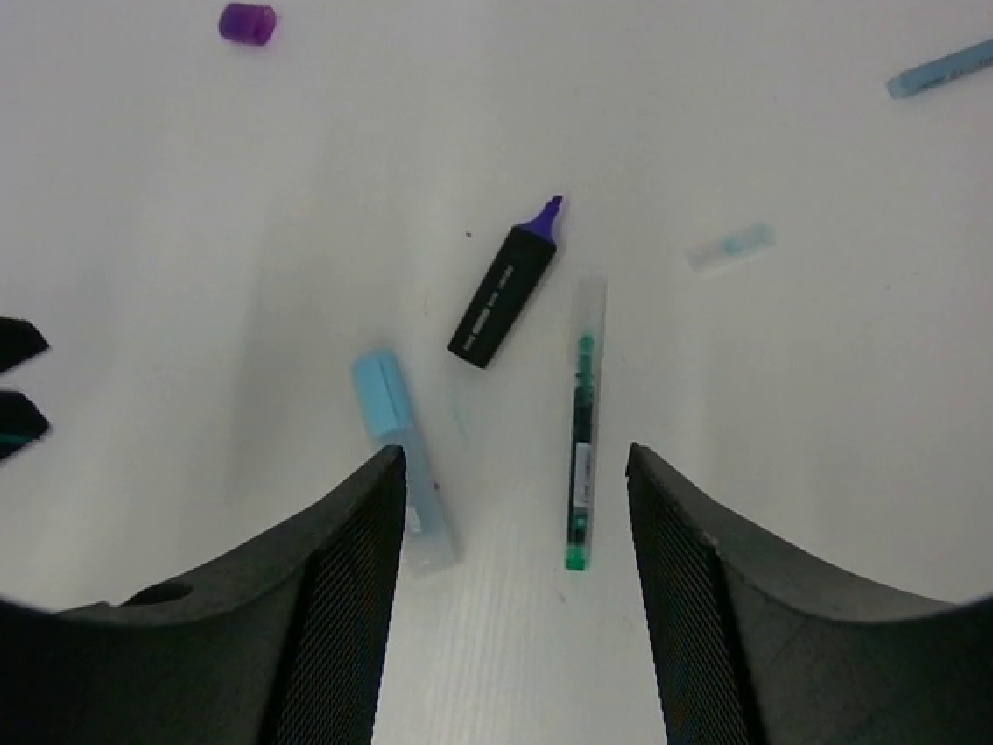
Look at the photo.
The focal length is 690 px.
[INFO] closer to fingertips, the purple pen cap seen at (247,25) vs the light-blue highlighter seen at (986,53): the light-blue highlighter
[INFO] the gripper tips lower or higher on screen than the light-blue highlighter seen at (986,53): lower
